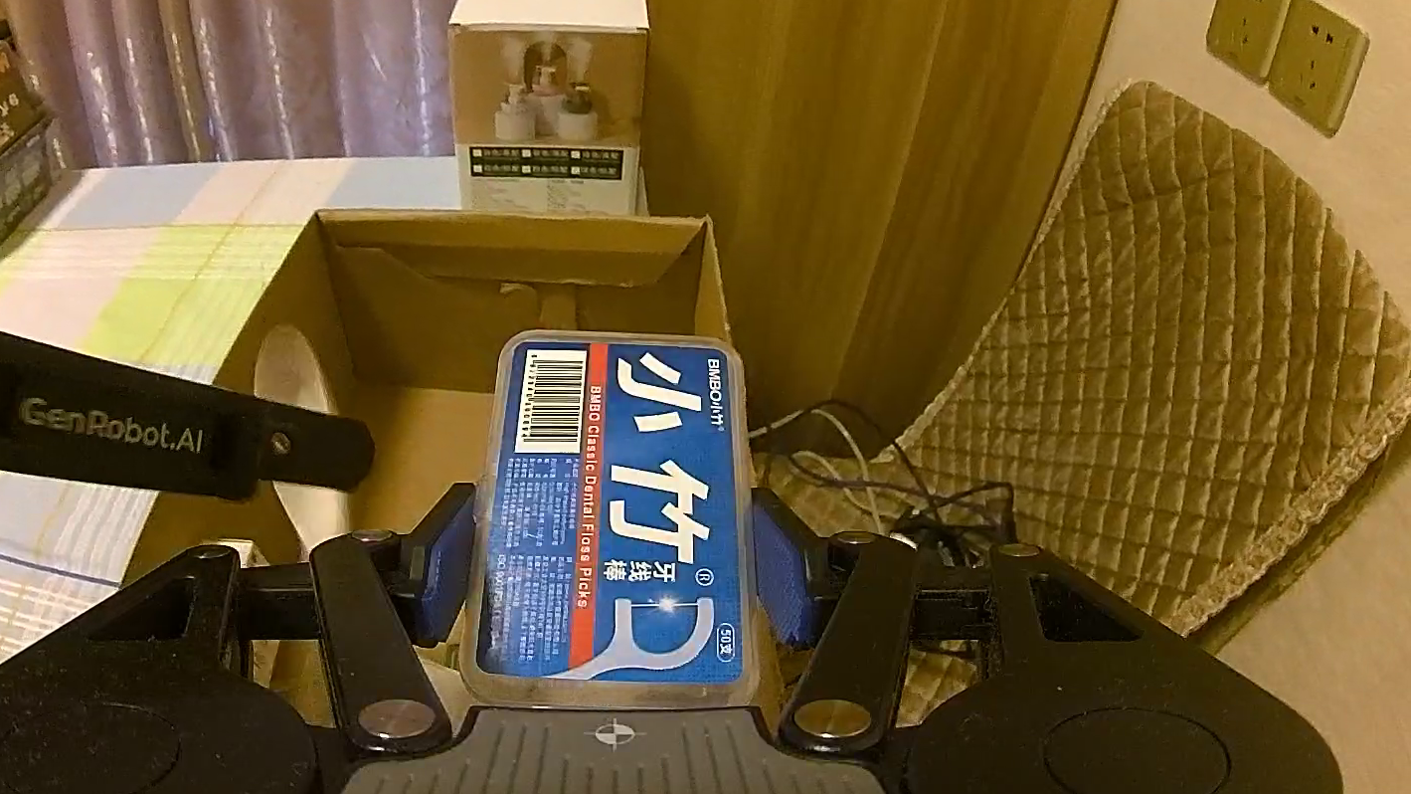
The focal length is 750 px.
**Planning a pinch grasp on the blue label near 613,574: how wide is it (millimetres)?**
approx. 41 mm

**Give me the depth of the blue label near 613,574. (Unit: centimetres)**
approx. 11 cm

